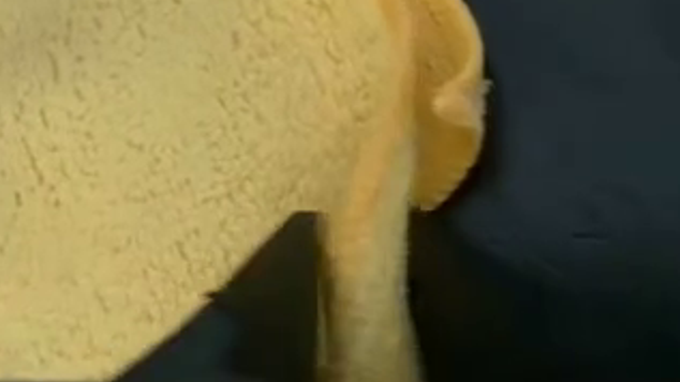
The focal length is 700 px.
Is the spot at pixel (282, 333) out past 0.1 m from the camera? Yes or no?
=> No
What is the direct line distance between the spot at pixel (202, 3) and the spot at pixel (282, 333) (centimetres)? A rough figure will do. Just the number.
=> 8
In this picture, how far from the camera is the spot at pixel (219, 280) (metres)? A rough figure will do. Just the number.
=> 0.11
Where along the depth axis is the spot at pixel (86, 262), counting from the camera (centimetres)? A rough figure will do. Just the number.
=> 12
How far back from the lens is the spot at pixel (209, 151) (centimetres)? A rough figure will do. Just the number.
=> 12
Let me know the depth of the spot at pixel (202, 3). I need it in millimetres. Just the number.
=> 123
